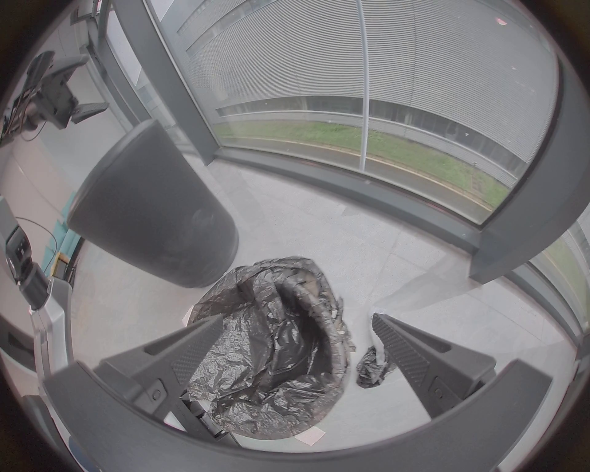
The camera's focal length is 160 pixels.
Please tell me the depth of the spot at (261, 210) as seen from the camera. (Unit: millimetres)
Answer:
approx. 622 mm
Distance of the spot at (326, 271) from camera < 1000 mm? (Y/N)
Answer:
Y
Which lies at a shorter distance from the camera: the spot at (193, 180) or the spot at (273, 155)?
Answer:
the spot at (193, 180)
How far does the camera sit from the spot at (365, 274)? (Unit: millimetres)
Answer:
approx. 407 mm
